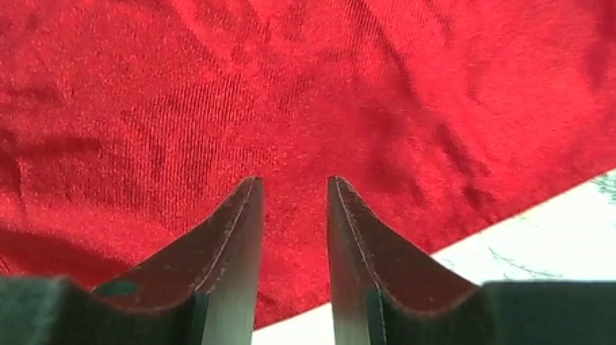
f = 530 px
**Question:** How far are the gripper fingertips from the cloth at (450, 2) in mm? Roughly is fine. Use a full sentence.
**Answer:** From the fingertips, the distance to the cloth at (450, 2) comes to 125 mm.

